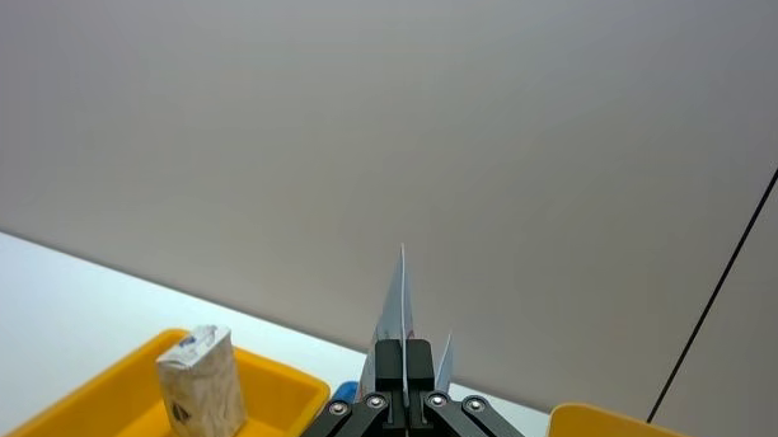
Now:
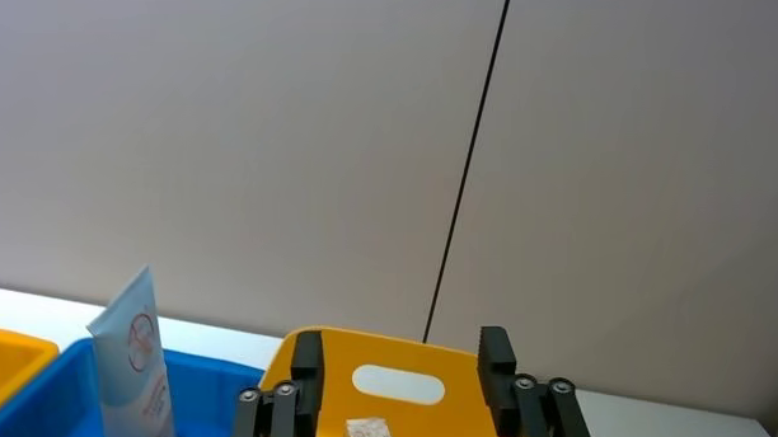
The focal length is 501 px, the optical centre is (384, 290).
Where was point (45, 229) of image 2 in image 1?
[292, 271]
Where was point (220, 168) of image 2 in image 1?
[466, 229]
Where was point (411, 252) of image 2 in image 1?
[651, 328]
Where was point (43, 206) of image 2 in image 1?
[296, 251]
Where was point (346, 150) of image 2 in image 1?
[600, 221]
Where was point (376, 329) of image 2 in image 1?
[596, 401]
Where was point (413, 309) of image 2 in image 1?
[641, 386]
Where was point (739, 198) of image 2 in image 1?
out of view
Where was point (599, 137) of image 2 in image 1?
out of view
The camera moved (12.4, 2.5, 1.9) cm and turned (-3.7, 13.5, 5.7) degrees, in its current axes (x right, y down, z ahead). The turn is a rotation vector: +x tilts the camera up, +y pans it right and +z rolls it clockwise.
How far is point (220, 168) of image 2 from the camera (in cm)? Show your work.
In image 1: (466, 229)
Lens distortion: small
Without the rotation = (466, 229) rotated by (3.7, -13.5, -5.7) degrees = (339, 194)
Disparity in x = 339 − 220 = 119 px
Pixels from centre = 339 − 384 = -45 px
Depth = (focal length × move right − pixels from centre × move ahead) ÷ disparity = (501 × 12.4 − (-45) × 1.9) ÷ 119 = (6212.4 − (-85.5)) ÷ 119 = 6297.9 ÷ 119 = 52.9 cm
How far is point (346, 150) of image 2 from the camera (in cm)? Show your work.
In image 1: (600, 221)
Lens distortion: small
Without the rotation = (600, 221) rotated by (3.7, -13.5, -5.7) degrees = (464, 179)
Disparity in x = 464 − 346 = 118 px
Pixels from centre = 464 − 384 = 80 px
Depth = (focal length × move right − pixels from centre × move ahead) ÷ disparity = (501 × 12.4 − 80 × 1.9) ÷ 118 = (6212.4 − 152) ÷ 118 = 6060.4 ÷ 118 = 51.4 cm
